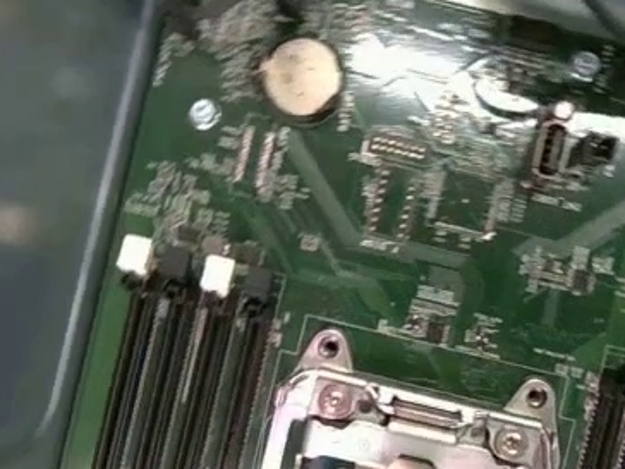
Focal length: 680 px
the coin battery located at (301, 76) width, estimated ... 2.1 centimeters.
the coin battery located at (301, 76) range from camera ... 17.3 centimeters.
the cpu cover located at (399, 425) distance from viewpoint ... 17.4 centimeters.
